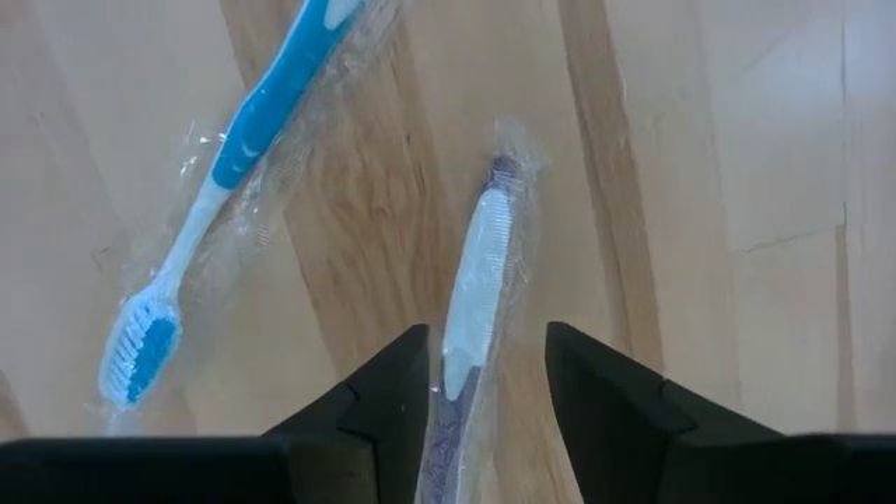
**Splitting the image down the middle and listing items per half, on which half's list, right or left, does the blue handle not appear?**
Right.

**Should the camera swing right or left to carry the blue handle away from the centre of the view?**
Right.

